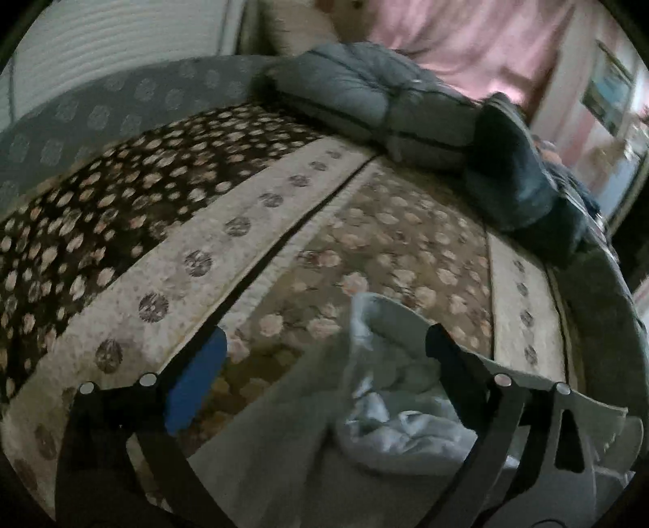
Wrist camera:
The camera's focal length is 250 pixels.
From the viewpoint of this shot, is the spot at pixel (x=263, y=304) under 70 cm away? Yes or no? Yes.
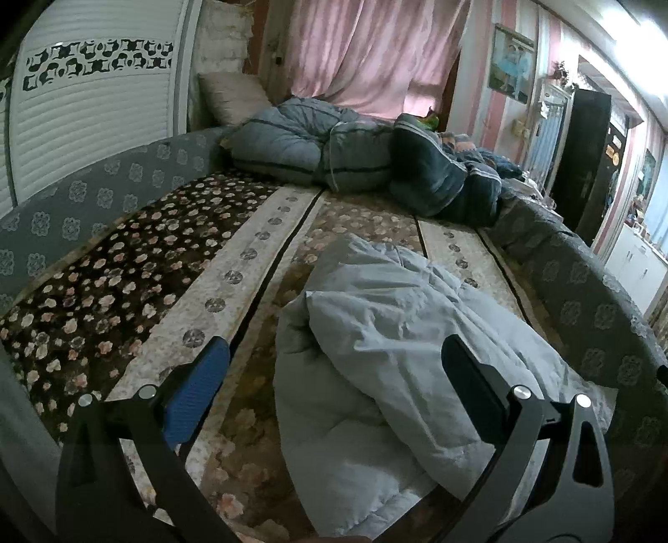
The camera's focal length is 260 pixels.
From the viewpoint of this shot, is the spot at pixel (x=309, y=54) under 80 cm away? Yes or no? No.
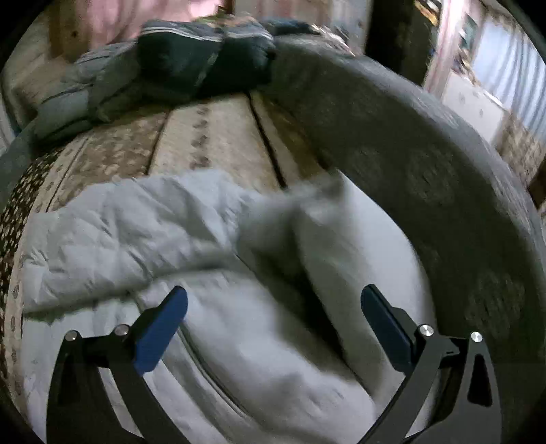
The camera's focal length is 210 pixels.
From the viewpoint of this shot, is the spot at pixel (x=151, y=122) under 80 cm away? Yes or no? Yes.
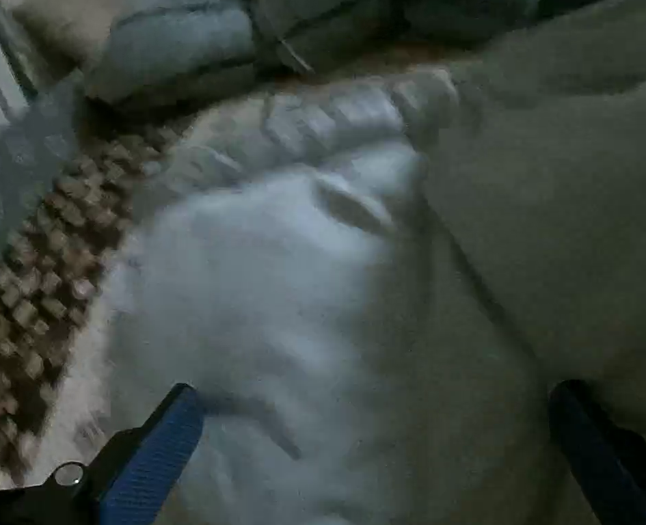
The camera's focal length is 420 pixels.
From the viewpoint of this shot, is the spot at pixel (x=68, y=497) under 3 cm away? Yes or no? No.
